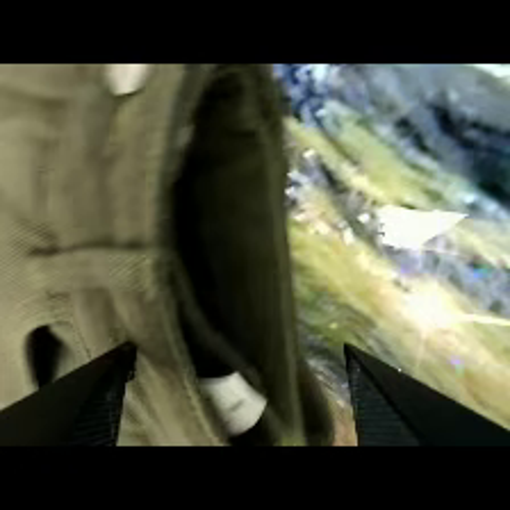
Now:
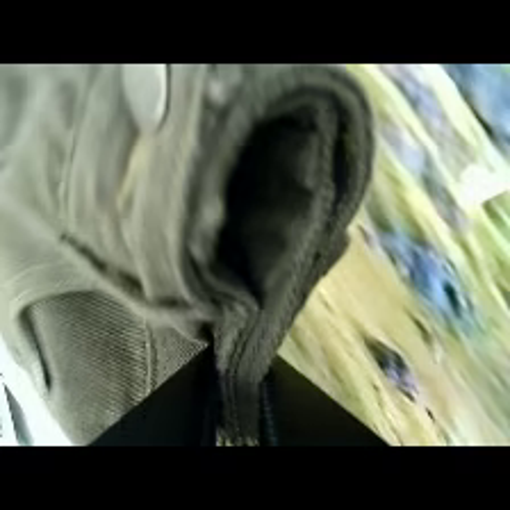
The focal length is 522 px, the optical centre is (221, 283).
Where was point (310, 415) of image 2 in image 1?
on the gripper
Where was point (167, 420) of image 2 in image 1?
on the gripper
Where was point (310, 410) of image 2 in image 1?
on the gripper
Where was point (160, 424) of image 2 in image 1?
on the gripper
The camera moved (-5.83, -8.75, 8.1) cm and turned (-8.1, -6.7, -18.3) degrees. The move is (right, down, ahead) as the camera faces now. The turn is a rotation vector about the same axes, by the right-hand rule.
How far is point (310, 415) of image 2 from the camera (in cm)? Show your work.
In image 1: it moves with the camera, so can't triangulate
Depth by eye: about 13.8 cm
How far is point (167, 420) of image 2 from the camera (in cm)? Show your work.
In image 1: it moves with the camera, so can't triangulate
Depth by eye: about 13.4 cm
